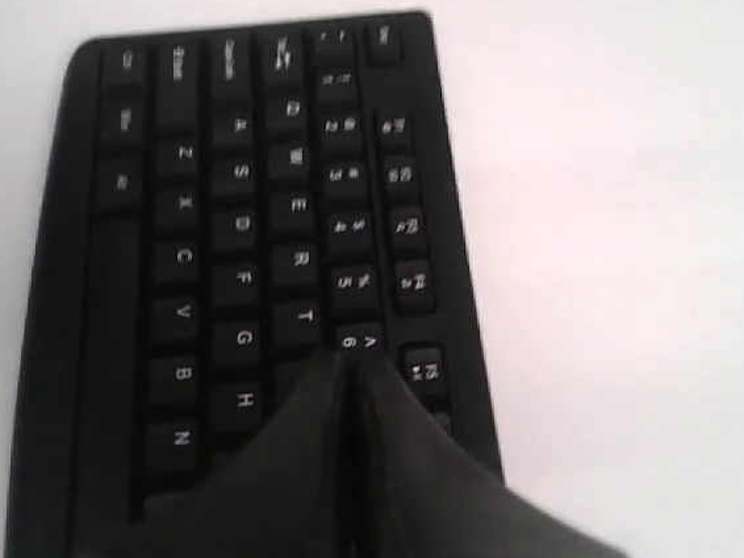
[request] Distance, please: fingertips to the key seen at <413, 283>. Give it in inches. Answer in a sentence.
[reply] From the end effector fingertips to the key seen at <413, 283> it is 3.5 in.
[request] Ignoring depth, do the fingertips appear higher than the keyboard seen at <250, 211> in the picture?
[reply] No.
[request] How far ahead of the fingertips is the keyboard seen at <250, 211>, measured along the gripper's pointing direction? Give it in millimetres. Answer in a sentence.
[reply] Along where the gripper points, the separation between its tips and the keyboard seen at <250, 211> is 105 mm.
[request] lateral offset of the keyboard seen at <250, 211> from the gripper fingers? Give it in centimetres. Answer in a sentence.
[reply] In the left-right direction, the keyboard seen at <250, 211> is displaced from the claw by 3.0 cm to the left.
